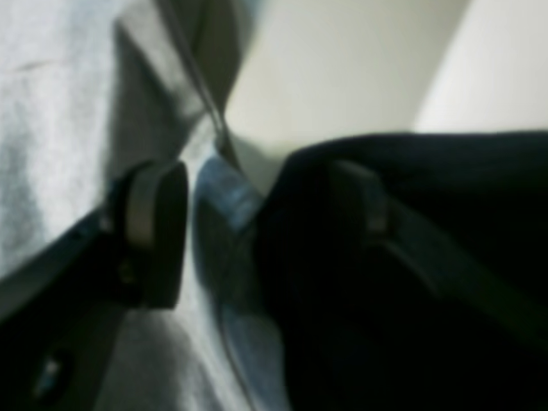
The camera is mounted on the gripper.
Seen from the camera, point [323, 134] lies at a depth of 0.15m.
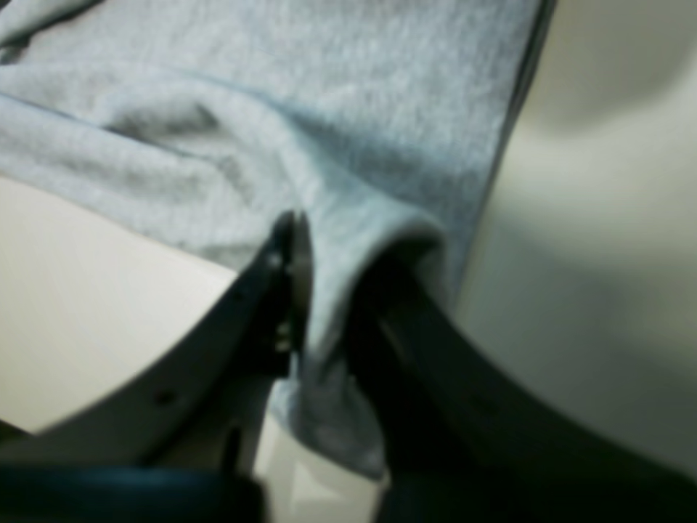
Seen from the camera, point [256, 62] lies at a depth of 0.18m.
